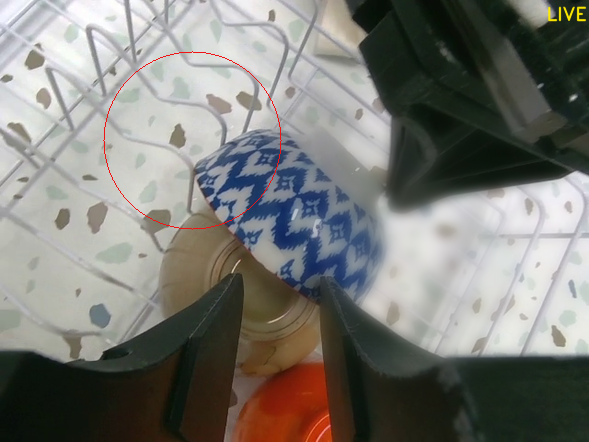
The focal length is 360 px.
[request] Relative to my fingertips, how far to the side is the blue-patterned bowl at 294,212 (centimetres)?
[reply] right: 0.6
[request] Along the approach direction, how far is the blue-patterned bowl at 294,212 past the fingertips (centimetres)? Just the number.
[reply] 2.2
